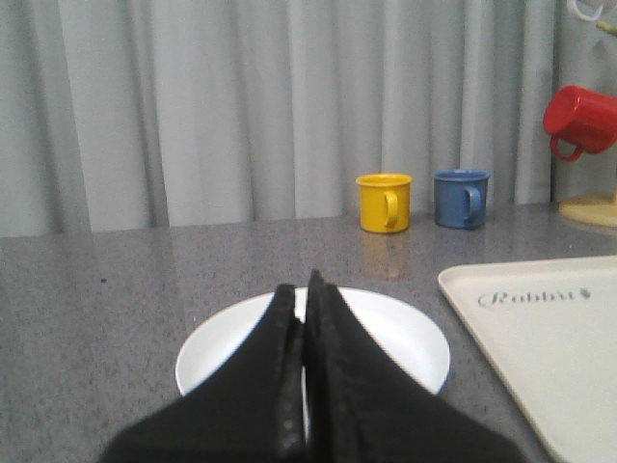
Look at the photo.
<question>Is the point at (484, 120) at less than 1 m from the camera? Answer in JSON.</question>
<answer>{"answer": true}</answer>
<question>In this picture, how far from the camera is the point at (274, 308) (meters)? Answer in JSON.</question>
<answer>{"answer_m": 0.108}</answer>
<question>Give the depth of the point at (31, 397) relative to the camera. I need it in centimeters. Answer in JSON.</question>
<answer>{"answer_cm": 32.4}</answer>
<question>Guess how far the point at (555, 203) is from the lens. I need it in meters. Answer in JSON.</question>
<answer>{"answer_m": 0.736}</answer>
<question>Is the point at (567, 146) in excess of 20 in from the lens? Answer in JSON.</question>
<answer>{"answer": true}</answer>
